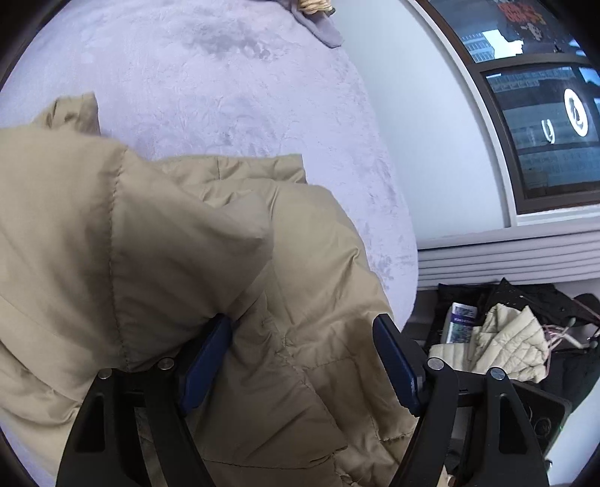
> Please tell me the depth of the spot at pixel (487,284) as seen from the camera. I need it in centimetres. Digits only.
73.5
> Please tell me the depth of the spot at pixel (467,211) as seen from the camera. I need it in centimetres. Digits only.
73.6
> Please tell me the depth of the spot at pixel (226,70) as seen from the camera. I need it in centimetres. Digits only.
21.9
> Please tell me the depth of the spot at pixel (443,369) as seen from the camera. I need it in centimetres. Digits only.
6.7
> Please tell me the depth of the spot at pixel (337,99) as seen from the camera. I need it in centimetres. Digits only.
36.3
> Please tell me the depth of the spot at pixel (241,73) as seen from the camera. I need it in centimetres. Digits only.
23.5
